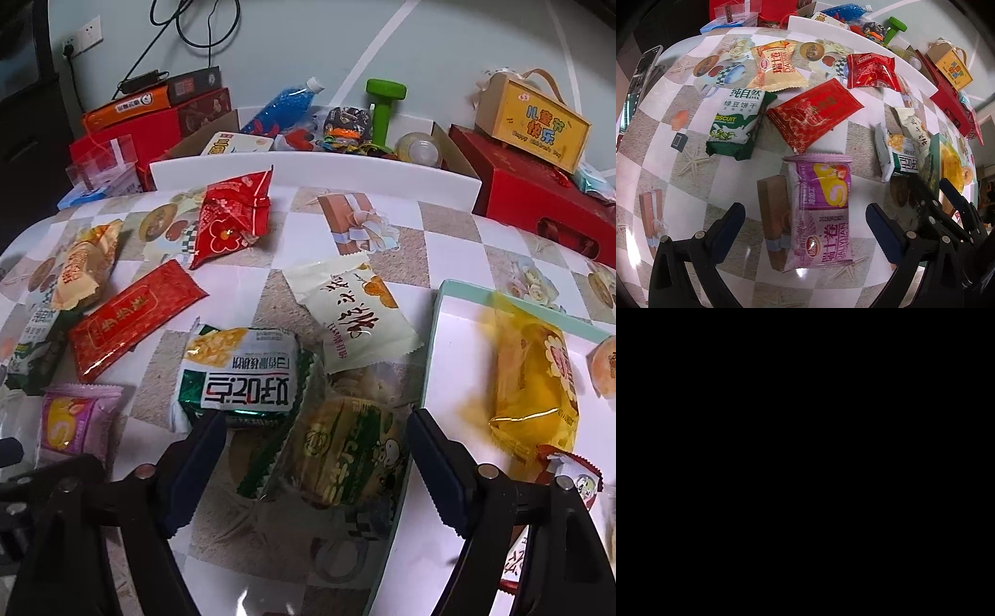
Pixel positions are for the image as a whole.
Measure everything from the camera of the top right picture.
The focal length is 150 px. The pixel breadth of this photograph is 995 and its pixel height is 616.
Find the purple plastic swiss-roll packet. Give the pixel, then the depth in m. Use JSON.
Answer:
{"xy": [821, 211], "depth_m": 0.101}

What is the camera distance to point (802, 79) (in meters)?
0.14

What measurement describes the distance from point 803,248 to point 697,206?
0.357 feet

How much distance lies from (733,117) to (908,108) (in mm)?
262

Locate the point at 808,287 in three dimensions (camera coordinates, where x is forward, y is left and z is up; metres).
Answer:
(0.111, -0.004, -0.130)

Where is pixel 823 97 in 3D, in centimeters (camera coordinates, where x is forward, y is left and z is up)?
(16.0, -2.3, 7.8)

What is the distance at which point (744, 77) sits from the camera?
0.518 ft

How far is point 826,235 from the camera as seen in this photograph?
0.320 feet

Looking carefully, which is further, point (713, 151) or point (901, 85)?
point (901, 85)

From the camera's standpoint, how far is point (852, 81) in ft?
0.59

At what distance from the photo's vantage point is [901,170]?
13.5 cm

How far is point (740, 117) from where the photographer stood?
117 millimetres

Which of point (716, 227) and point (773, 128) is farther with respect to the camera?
point (773, 128)

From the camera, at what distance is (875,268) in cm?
12.7

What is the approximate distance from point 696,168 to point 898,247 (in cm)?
18.0

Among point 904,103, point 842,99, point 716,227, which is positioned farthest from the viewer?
point 904,103

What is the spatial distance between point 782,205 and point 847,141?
0.10 m

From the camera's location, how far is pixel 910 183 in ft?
0.44
